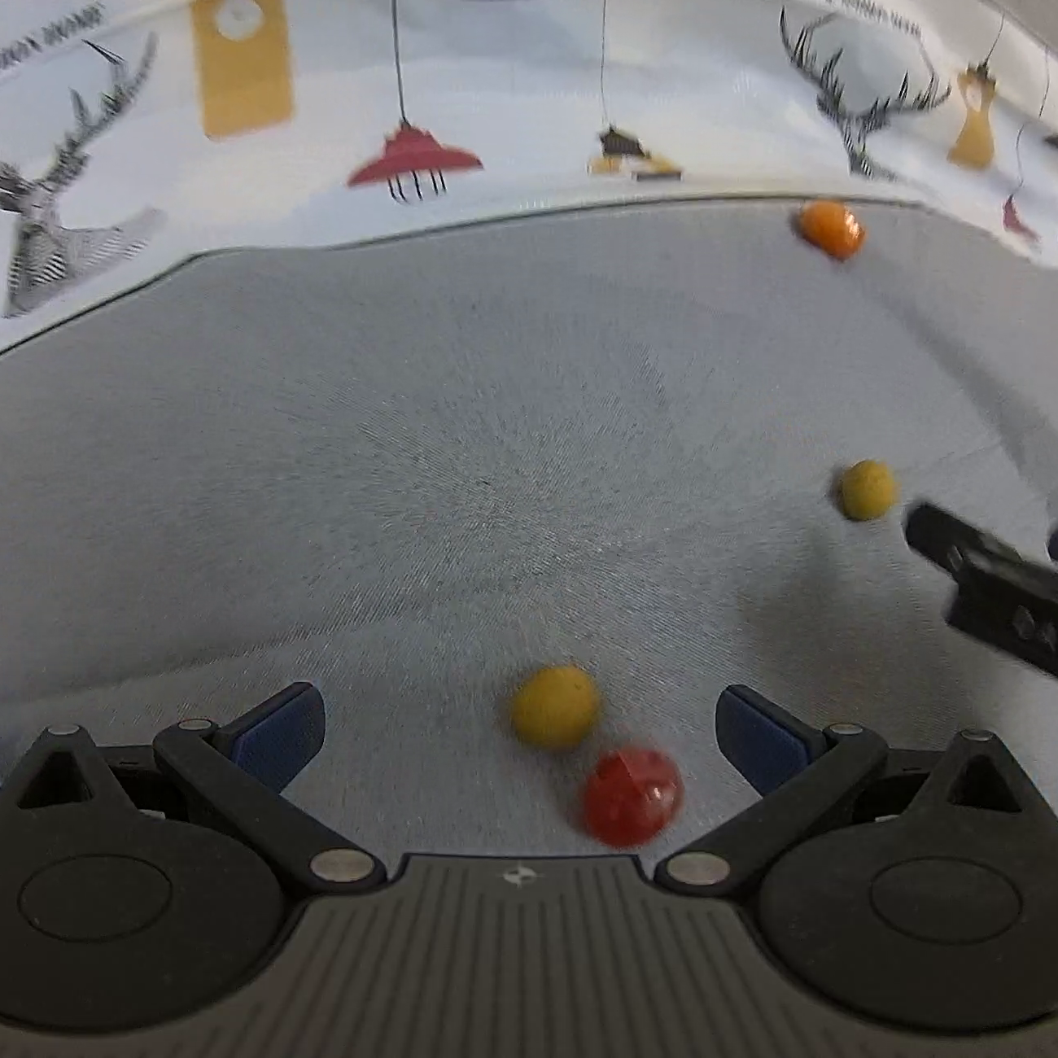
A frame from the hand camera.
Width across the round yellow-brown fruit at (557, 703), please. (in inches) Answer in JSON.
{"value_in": 1.1}
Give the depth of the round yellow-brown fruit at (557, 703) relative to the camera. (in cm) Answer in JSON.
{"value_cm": 18.0}
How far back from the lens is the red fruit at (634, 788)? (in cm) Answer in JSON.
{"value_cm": 16.3}
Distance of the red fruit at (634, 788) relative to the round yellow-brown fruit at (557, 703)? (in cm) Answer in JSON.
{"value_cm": 3.5}
